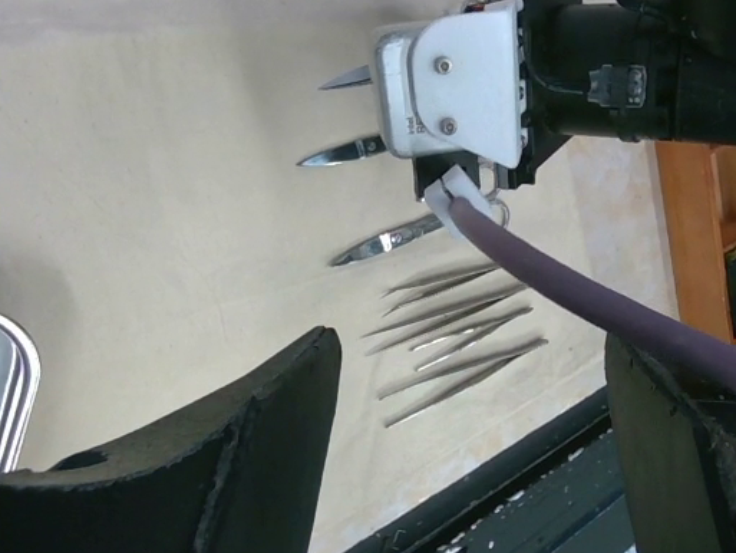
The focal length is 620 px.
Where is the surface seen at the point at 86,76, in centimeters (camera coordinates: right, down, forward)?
(-13.2, -9.5, 31.5)

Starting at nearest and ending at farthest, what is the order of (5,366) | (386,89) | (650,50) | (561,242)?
(386,89) < (650,50) < (5,366) < (561,242)

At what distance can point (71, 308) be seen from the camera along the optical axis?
1.068 ft

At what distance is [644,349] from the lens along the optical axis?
0.11 metres

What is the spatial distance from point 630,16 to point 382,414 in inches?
10.94

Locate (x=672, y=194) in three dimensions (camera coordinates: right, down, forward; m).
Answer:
(0.260, -0.070, 0.495)

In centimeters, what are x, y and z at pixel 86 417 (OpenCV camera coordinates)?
(-13.7, 6.9, 33.5)

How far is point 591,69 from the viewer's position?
0.766ft

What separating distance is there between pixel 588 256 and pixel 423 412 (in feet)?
0.59

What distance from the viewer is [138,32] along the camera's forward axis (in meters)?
0.32

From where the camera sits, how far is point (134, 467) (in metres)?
0.07

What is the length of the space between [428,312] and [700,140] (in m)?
0.22

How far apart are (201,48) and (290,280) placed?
0.436 ft

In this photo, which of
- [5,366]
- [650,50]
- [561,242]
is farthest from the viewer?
[561,242]

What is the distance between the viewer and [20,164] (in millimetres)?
309

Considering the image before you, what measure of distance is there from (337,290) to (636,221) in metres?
0.27

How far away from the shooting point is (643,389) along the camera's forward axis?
0.10m

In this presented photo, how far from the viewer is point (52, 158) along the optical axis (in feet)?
1.03

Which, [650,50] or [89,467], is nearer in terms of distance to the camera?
[89,467]

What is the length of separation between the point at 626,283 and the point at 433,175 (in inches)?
13.64

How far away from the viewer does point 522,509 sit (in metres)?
0.47

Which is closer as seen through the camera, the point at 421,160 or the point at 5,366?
the point at 421,160

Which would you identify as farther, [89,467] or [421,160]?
[421,160]
